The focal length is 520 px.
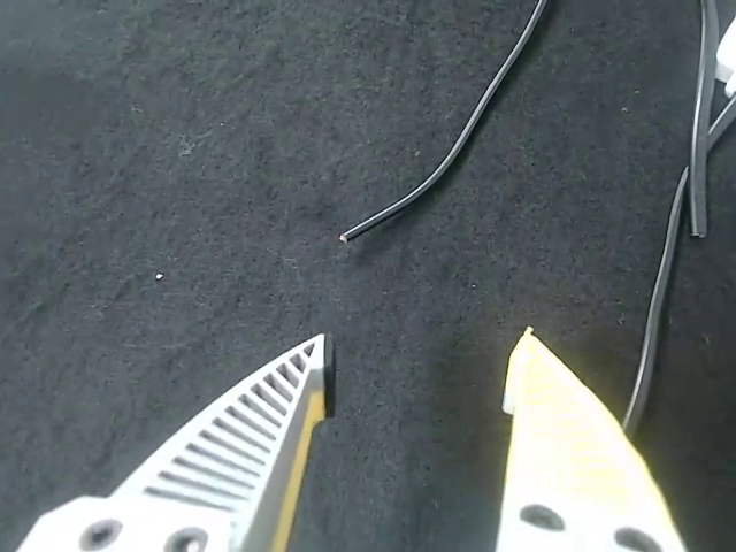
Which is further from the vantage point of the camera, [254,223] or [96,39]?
[96,39]

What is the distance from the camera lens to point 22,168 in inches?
8.45

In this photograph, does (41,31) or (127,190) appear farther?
(41,31)

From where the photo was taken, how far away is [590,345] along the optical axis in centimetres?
16.1

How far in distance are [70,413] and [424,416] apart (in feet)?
0.40

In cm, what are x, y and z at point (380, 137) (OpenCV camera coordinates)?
(0.9, -4.9, 19.3)

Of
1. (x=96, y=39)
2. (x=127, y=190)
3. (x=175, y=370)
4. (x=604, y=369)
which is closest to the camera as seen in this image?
(x=604, y=369)

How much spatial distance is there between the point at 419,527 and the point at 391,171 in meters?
0.12

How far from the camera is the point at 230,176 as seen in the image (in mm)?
198

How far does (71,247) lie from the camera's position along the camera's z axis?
0.656ft

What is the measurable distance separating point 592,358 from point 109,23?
236 mm

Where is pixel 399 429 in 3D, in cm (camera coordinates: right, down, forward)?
(1.4, 5.0, 16.2)

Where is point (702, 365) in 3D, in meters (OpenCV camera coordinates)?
(0.102, 0.028, 0.154)

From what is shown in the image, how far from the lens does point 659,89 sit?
0.18 m

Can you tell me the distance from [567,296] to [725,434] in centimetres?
5.7

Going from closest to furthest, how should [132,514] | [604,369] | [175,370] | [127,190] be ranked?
[132,514] < [604,369] < [175,370] < [127,190]

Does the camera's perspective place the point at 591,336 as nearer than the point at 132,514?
No

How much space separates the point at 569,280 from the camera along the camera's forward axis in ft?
0.55

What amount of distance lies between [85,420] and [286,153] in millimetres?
117

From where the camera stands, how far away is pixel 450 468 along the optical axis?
0.16m

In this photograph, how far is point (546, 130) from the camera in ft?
0.60

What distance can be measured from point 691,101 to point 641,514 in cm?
15.3

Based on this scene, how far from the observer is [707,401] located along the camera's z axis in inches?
5.96
